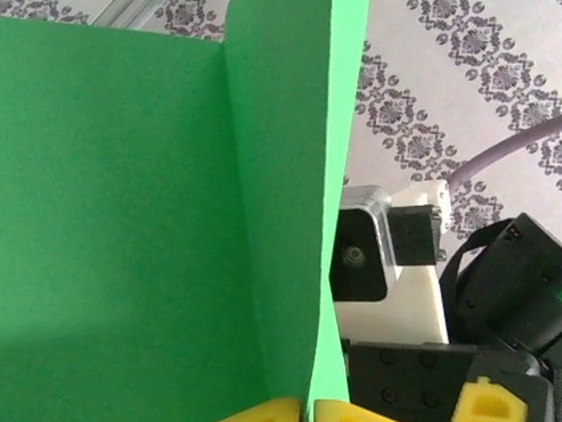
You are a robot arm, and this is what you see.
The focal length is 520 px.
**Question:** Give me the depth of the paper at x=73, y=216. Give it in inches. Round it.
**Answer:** 6

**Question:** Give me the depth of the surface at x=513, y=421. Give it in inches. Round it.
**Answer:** 6

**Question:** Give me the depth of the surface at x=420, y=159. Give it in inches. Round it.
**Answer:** 27

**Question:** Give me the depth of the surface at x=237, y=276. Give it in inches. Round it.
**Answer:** 6

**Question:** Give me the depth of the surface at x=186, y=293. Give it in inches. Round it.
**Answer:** 6

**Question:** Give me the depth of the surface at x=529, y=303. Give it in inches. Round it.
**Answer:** 9

